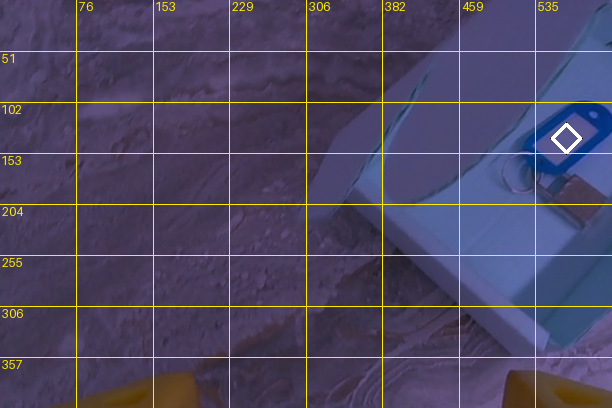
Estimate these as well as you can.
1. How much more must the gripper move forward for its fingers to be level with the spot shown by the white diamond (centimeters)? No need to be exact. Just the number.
16
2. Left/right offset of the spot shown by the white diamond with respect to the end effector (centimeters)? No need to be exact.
10 right
